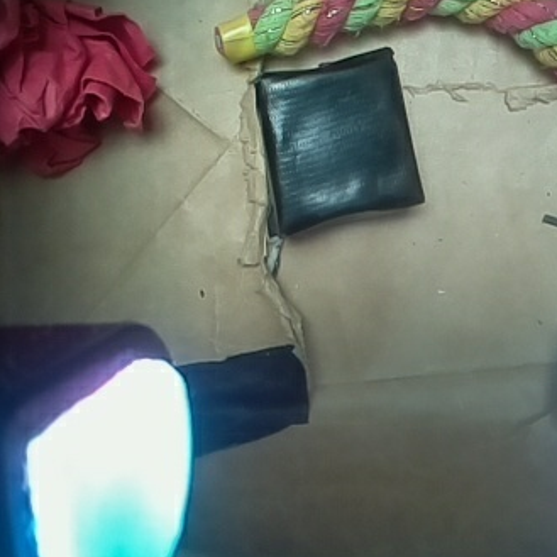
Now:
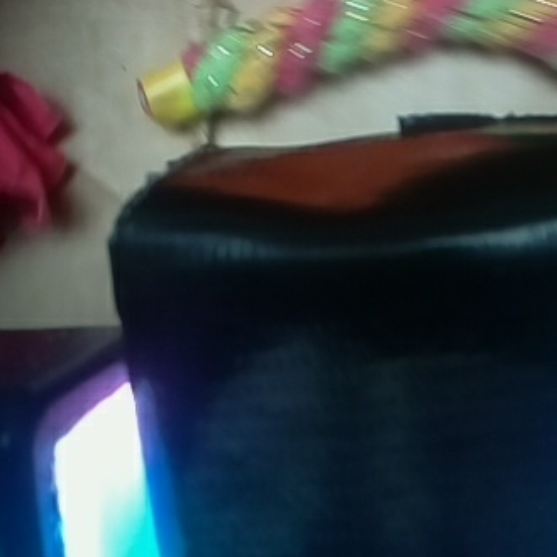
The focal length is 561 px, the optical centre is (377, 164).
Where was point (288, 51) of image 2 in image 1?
[324, 14]
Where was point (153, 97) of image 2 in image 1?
[226, 39]
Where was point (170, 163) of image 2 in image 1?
[229, 93]
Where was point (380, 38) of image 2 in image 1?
[389, 9]
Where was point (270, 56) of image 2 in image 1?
[311, 17]
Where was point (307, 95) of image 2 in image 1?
[332, 48]
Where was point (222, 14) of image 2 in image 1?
out of view
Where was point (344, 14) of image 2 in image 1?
out of view
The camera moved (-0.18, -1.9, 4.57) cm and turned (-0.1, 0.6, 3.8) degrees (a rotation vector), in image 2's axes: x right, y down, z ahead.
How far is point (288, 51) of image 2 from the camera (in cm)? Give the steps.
Same point in image 1: (324, 14)
Lens distortion: small
Without the rotation = (324, 14) rotated by (0.1, -0.6, -3.8) degrees = (308, 17)
Disparity in y = 17 - 51 = -34 px
Pixels from centre = 17 - 164 = -147 px
Depth = (focal length × move down - pixels from centre × move ahead) / disparity = (561 × (-1.9) - (-147) × 4.57) / (-34) = (-1065.9 - (-671.79)) / (-34) = -394.11 / (-34) = 11.6 cm
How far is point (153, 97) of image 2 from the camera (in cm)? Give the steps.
Same point in image 1: (226, 39)
Lens distortion: small
Without the rotation = (226, 39) rotated by (0.1, -0.6, -3.8) degrees = (212, 48)
Disparity in x = 212 - 153 = 59 px
Pixels from centre = 212 - 377 = -165 px
Depth = (focal length × move right - pixels from centre × move ahead) / disparity = (561 × (-0.18) - (-165) × 4.57) / 59 = (-100.98 - (-754.05)) / 59 = 653.07 / 59 = 11.1 cm
